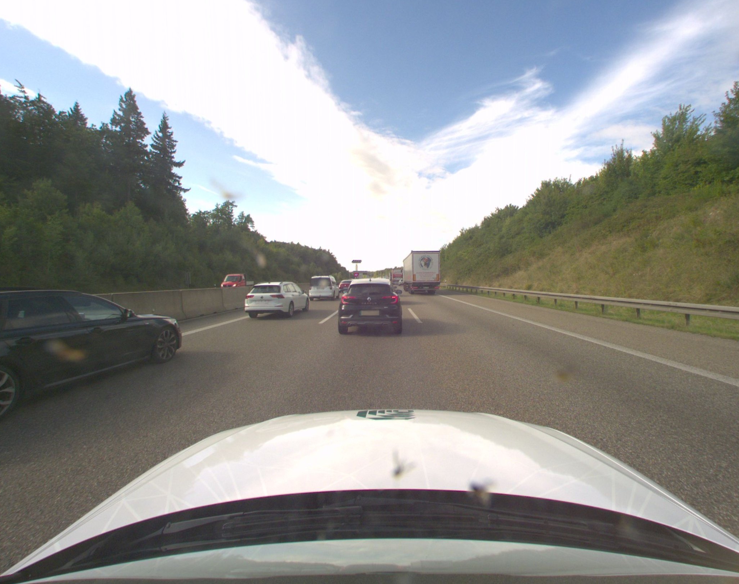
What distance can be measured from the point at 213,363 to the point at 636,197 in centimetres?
3801

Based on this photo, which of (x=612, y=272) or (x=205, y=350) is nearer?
(x=205, y=350)

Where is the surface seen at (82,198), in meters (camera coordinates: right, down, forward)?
(-44.10, -14.27, 54.63)

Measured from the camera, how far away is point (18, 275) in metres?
29.9

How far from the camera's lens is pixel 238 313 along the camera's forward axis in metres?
16.5

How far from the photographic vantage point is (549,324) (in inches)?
430

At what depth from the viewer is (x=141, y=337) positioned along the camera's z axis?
616 cm

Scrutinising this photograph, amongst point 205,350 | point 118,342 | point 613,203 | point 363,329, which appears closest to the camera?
point 118,342

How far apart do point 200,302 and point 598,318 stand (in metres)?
15.9

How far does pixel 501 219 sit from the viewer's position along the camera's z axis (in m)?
66.9

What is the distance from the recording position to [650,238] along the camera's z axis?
20560 millimetres

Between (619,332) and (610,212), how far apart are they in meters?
30.1

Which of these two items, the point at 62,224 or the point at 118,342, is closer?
the point at 118,342

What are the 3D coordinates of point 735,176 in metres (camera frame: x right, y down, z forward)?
(23.86, -7.40, 21.59)

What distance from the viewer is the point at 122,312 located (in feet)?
19.3

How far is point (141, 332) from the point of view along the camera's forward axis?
6.17 metres

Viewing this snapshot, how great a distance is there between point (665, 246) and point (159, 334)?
25.1 metres

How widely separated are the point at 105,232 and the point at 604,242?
53.1 m

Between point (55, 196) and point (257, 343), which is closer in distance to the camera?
point (257, 343)

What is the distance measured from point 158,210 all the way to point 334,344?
85153mm

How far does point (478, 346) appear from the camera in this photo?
7825mm

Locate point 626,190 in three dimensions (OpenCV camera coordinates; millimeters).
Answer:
(24441, -9512, 31900)

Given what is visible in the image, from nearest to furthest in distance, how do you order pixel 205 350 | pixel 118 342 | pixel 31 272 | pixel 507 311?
pixel 118 342, pixel 205 350, pixel 507 311, pixel 31 272
